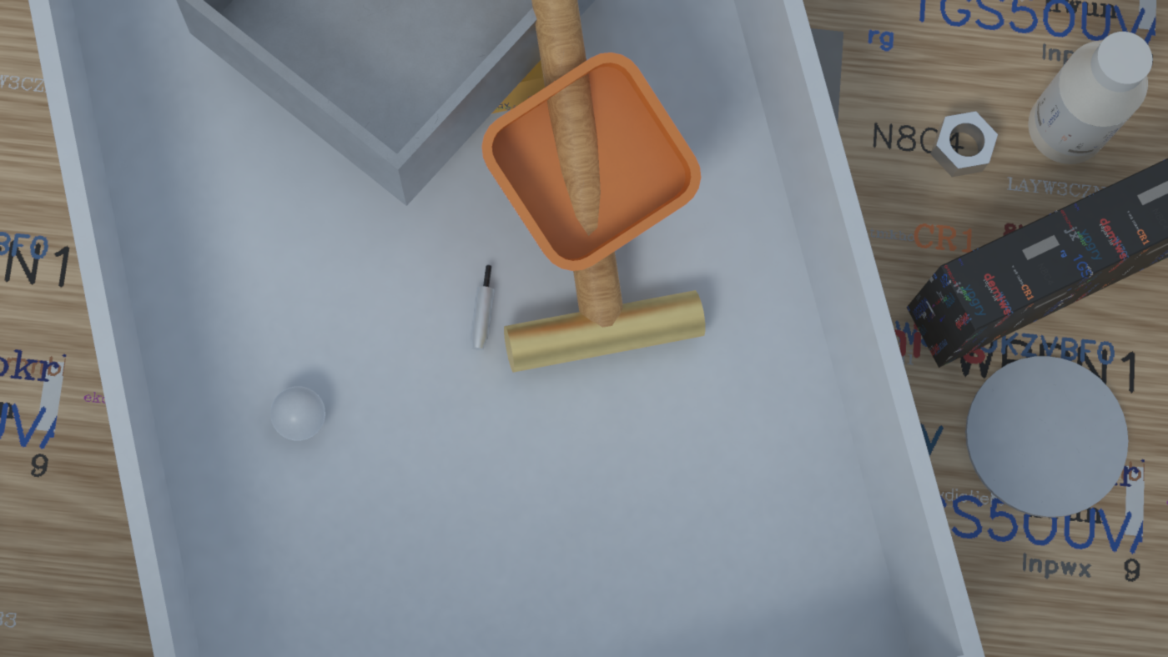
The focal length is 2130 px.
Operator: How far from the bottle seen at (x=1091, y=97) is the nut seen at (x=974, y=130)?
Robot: 3.6 inches
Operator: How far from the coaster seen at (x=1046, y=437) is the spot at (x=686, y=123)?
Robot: 10.8 inches
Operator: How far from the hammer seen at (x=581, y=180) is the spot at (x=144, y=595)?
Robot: 12.8 inches
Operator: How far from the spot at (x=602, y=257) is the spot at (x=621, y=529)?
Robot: 6.2 inches
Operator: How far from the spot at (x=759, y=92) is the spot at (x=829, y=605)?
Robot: 11.9 inches
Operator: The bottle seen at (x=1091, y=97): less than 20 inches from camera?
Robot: no
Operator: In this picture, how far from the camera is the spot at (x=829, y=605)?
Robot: 46.6 inches
